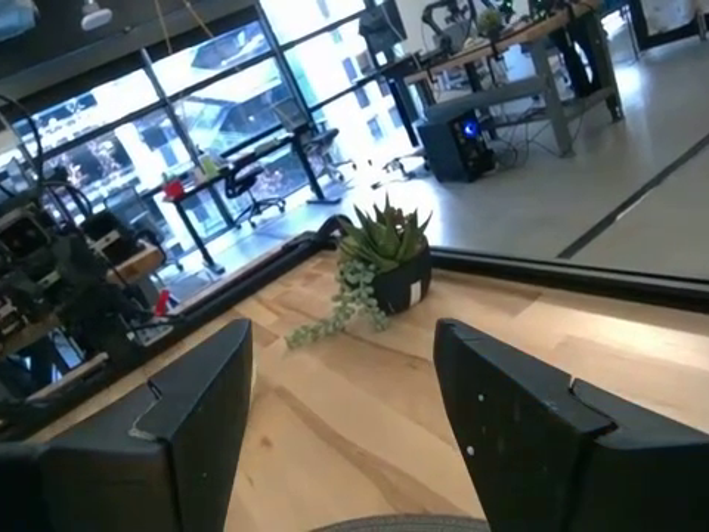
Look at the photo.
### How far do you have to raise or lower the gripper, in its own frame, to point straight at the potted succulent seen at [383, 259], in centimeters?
10.9 down

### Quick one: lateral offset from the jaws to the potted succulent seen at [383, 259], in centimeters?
6.4 right

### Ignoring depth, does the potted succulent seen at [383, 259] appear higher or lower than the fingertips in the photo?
higher

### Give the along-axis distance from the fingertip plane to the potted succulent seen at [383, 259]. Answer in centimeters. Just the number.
35.2

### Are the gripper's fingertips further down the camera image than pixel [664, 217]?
yes

